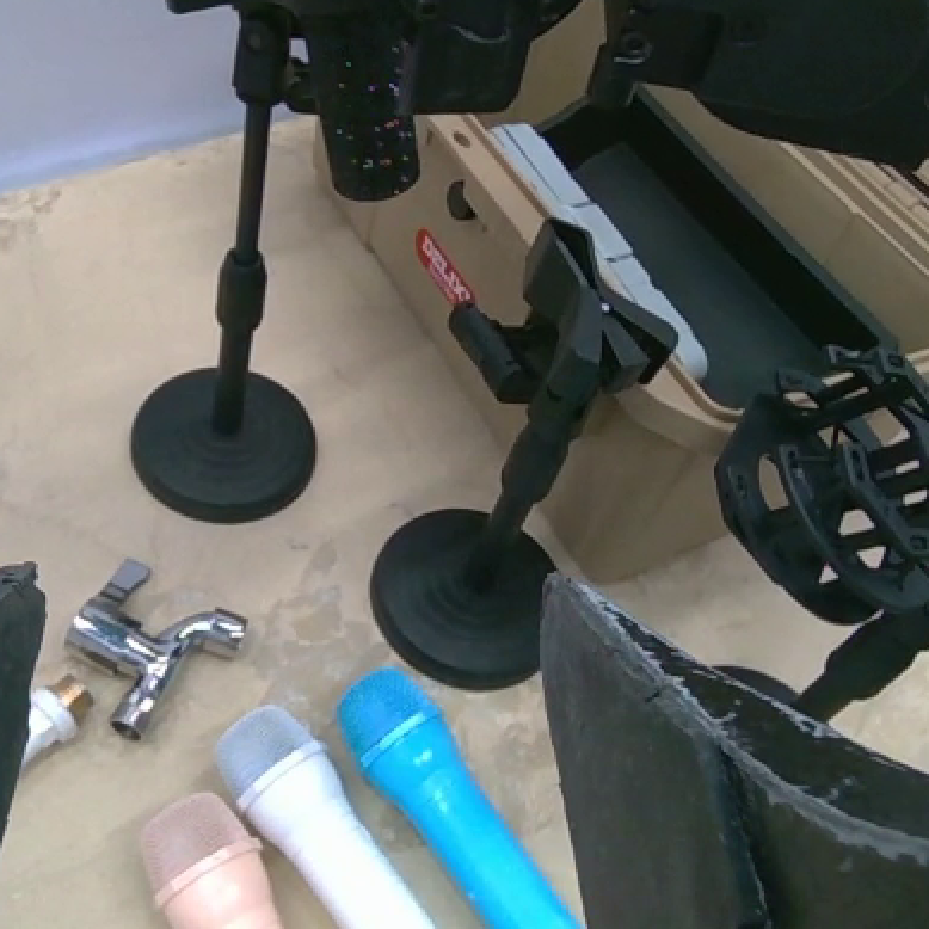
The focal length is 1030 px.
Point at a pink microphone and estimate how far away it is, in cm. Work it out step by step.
Position in the image: (201, 853)
Edge pixels: (169, 923), (268, 886)
Size in the image = √((268 − 169)² + (923 − 886)²) = 106 px
Physical size ≈ 4.2 cm
Distance from the camera = focal length × physical size / size in the image = 1030 × 4.2 / 106 = 40.8 cm
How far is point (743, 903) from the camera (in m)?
0.074
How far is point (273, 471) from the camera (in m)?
0.595
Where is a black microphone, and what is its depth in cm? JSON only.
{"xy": [357, 48], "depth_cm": 25.0}
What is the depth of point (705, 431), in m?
0.452
